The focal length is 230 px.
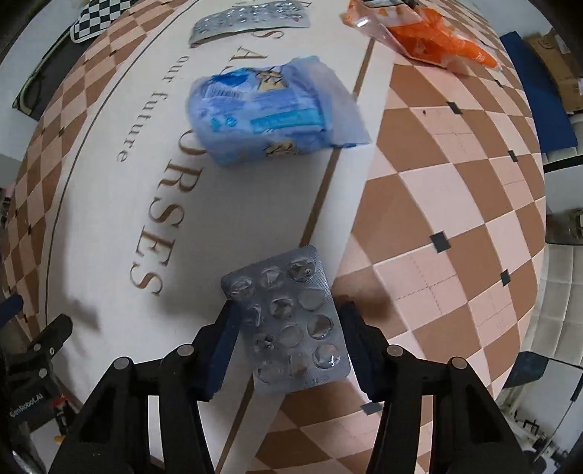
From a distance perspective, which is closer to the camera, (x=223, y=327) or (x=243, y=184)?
(x=223, y=327)

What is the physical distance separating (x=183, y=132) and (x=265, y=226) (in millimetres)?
83

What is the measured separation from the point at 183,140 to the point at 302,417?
19.3 cm

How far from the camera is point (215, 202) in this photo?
120 mm

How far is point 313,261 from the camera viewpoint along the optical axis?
0.116 meters

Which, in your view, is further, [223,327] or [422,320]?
[422,320]

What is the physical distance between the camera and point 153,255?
0.383 ft

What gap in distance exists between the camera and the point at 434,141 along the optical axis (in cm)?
12.8

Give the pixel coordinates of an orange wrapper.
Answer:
(424, 35)

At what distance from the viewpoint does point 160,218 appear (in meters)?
0.119

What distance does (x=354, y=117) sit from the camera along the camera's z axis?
0.123 m

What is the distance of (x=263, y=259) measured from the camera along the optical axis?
117 mm

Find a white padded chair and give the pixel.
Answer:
(558, 314)

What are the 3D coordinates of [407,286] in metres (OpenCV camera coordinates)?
(0.067, 0.028, 0.117)

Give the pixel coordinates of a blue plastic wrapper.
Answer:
(269,114)

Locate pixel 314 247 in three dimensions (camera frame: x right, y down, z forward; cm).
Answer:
(1.2, 0.5, 11.8)

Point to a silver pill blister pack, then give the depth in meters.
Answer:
(291, 322), 0.112 meters

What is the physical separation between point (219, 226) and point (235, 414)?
0.390 ft

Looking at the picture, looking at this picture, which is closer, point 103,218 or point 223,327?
point 223,327

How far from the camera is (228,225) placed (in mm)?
119

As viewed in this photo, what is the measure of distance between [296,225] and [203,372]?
0.083m
